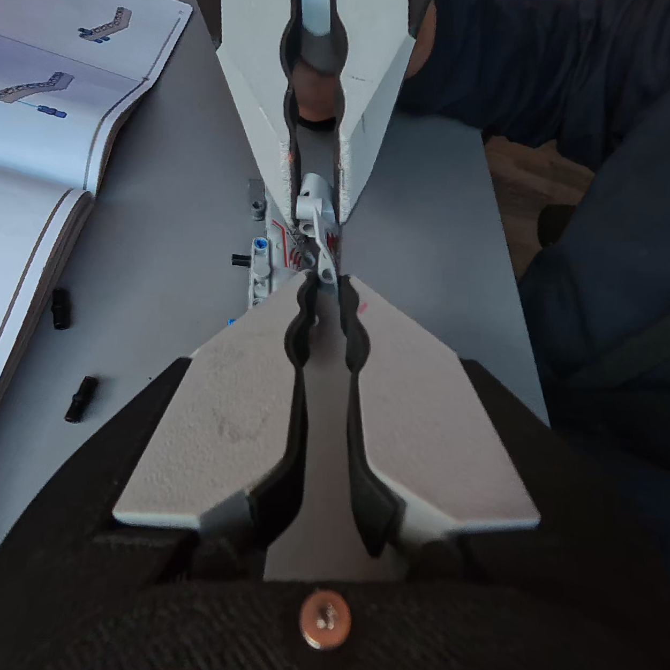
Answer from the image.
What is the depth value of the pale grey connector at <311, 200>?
13.5 cm

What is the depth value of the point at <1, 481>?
13.6 cm

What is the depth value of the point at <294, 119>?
14.4 cm

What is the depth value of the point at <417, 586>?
5.5 cm

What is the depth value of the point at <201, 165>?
22.4 cm

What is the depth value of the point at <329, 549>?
15.9 cm

